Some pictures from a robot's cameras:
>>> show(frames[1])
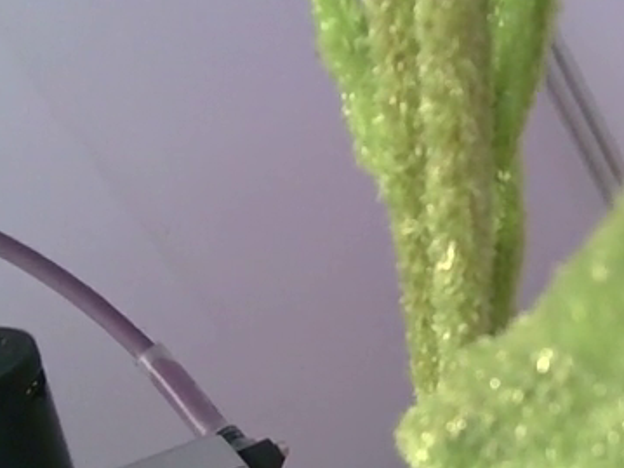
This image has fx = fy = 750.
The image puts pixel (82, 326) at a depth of 66 centimeters.
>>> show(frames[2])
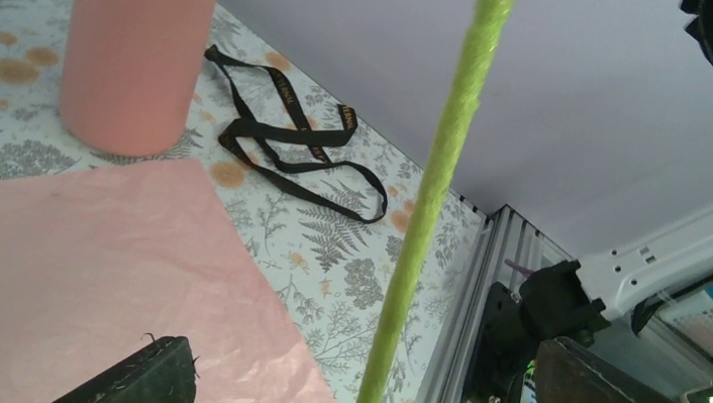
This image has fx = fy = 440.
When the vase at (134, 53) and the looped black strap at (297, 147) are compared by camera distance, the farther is the looped black strap.
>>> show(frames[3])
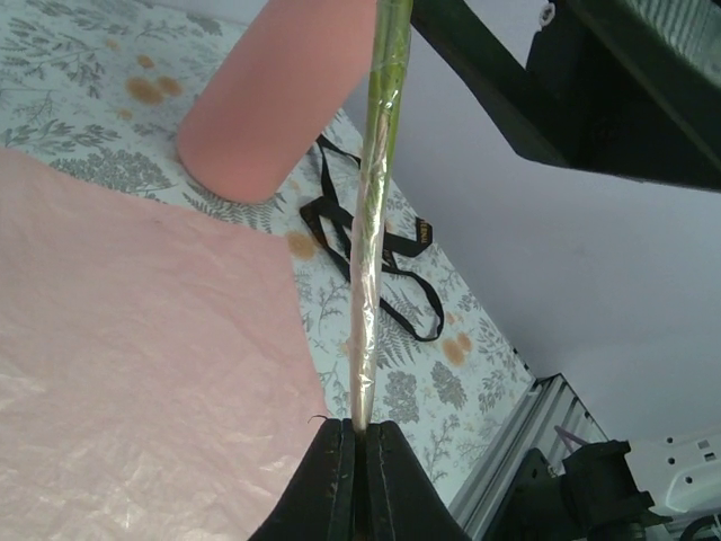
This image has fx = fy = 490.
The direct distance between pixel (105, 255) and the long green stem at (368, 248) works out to 36 centimeters.
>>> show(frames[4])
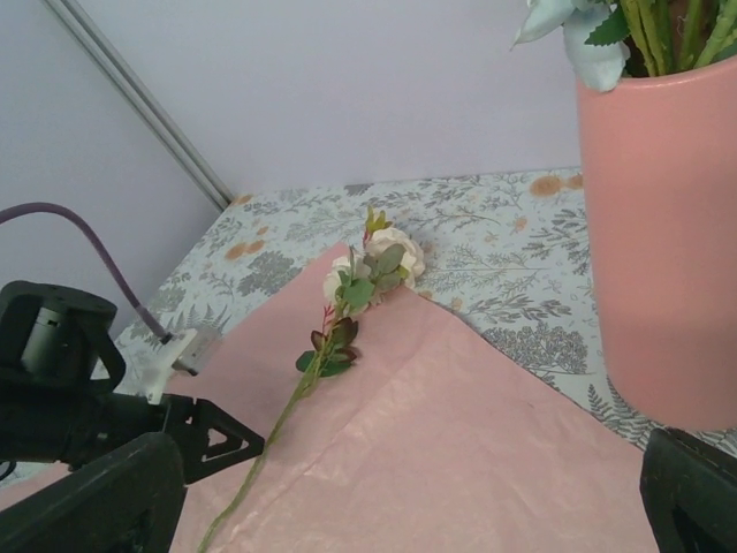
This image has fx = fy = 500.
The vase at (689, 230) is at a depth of 22 centimeters.
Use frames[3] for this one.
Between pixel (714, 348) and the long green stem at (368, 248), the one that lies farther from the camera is pixel (714, 348).
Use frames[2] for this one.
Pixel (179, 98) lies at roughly 43 centimeters from the camera.
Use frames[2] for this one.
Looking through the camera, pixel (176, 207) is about 45 centimeters away.
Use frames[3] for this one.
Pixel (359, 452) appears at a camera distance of 9 centimeters.
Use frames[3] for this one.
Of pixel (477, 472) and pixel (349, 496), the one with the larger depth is pixel (477, 472).
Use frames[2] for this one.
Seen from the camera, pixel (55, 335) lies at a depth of 33 centimeters.
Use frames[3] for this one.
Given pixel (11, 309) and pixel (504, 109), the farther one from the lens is pixel (11, 309).
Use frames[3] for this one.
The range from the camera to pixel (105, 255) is 39 centimeters.
